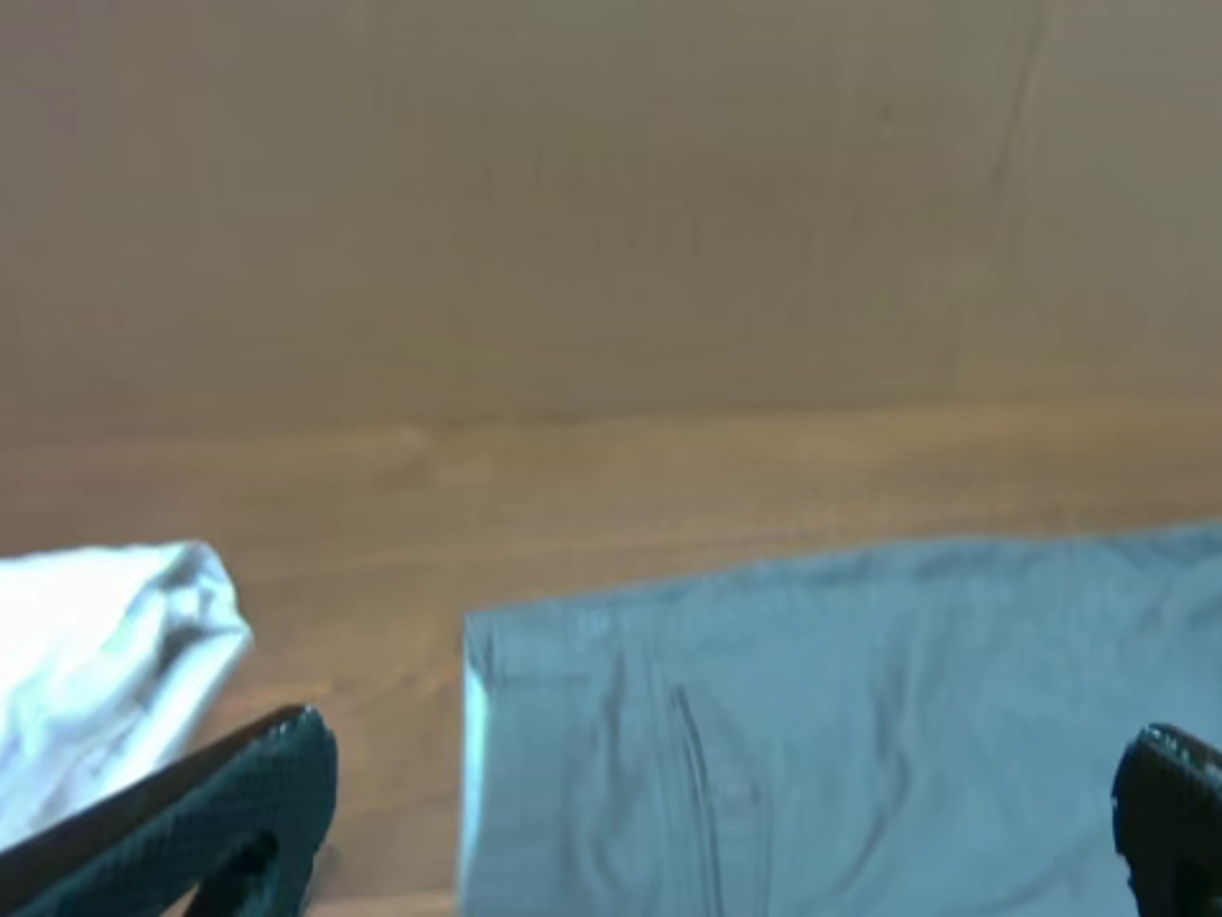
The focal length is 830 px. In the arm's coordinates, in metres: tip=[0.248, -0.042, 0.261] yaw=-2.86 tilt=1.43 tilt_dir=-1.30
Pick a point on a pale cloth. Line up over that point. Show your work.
Pale cloth: at (80, 645)
Going straight down, the gripper lands: below the picture
Error right in the picture ≈ -0.273 m
Error up in the picture ≈ 0.199 m
Picture right, in the arm's axes = (cos(yaw), sin(yaw)) = (cos(-2.86), sin(-2.86)) = (-0.961, -0.278)
Picture up, in the arm's axes = (-sin(yaw), cos(yaw)) = (0.278, -0.961)
Move = error right × picture right + error up × picture up = -0.273 × (-0.961, -0.278) + 0.199 × (0.278, -0.961) = (0.318, -0.115) m
Target = tip + move = (0.248, -0.042) + (0.318, -0.115) = (0.566, -0.157) m
Length of the move = √(0.318² + (-0.115)²) = 0.338 m
Lined up to begin with (within 0.02 m)? 0.338 ≥ 0.02, so no
